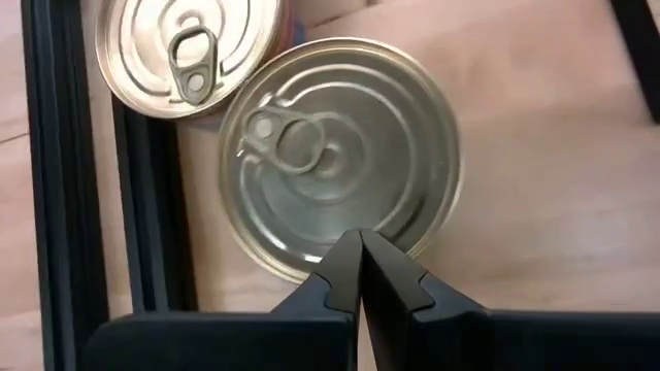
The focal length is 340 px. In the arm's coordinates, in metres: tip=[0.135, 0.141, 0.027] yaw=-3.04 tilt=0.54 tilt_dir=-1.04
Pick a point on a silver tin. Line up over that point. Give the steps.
Silver tin: pixel (340, 155)
Where the gripper would land: (377, 243)
Offset right in the image ~ -0.010 m
Offset up in the image ~ 0.035 m
Image right, in the arm's axes = (cos(yaw), sin(yaw)) = (cos(-3.04), sin(-3.04)) = (-0.995, -0.101)
Image up, in the arm's axes = (-sin(yaw), cos(yaw)) = (0.101, -0.995)
Move = offset right * image right + offset up * image up = -0.010 * (-0.995, -0.101) + 0.035 * (0.101, -0.995) = (0.013, -0.034) m
New position = tip + move = (0.135, 0.141) + (0.013, -0.034) = (0.148, 0.107) m
Distance to move = sqrt(0.013**2 + (-0.034)**2) = 0.036 m
Lined up before moving (within 0.02 m)? 0.036 >= 0.02, so no
